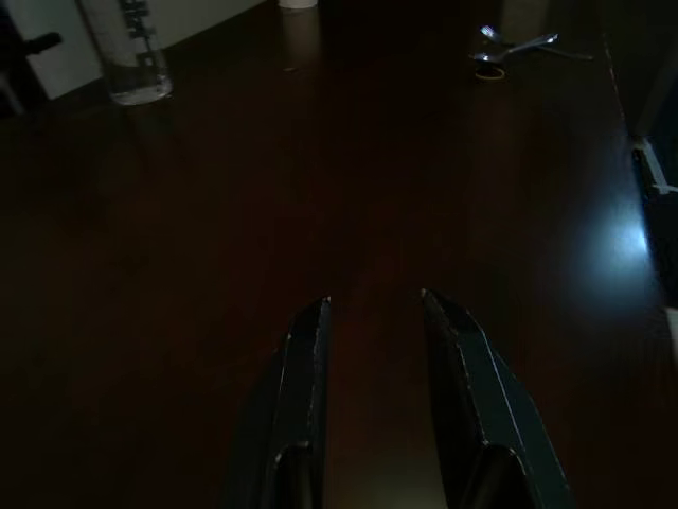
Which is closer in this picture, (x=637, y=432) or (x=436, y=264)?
(x=637, y=432)

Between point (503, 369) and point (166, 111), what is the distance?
20.13 inches

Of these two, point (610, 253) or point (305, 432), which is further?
point (610, 253)

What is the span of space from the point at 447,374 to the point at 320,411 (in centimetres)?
2.5

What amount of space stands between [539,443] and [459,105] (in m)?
0.44

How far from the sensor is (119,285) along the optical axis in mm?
279

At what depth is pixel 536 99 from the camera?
0.46 m

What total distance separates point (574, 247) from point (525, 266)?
0.04 metres

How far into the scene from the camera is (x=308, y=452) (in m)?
0.07

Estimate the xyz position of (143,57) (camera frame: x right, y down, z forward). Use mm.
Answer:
(-227, -223, 494)

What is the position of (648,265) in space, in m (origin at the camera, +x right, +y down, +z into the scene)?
(0.192, 0.009, 0.266)

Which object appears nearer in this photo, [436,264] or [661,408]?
[661,408]

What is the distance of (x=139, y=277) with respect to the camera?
0.931 ft

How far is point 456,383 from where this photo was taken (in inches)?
3.01

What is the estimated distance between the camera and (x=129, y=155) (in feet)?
1.38

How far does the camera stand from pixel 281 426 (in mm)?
68

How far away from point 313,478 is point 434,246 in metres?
0.24

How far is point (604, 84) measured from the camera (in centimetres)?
48.1

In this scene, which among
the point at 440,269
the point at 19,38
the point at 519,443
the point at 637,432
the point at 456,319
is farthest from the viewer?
the point at 19,38

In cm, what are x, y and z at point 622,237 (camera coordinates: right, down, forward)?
(18.9, -1.0, 28.7)

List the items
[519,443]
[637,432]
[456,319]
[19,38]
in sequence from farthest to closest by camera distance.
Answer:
[19,38] → [637,432] → [456,319] → [519,443]

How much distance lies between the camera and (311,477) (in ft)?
0.22
